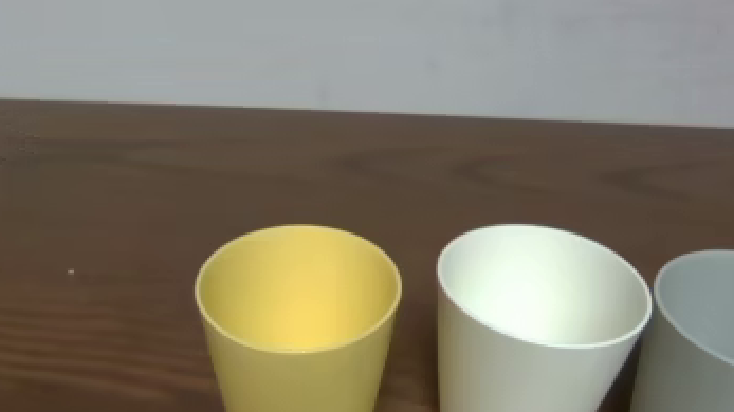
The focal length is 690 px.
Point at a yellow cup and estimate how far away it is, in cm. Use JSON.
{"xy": [299, 282], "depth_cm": 29.3}
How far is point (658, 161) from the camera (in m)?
0.517
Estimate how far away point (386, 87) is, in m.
0.571
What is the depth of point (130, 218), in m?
0.450
